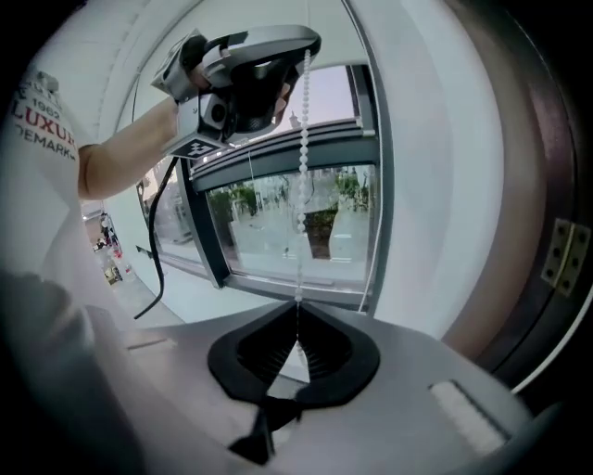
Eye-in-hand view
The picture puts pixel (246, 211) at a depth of 72 cm.
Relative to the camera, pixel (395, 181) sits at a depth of 33 cm.
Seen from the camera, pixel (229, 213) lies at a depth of 76 cm.
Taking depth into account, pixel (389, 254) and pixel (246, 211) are 69 cm apart.
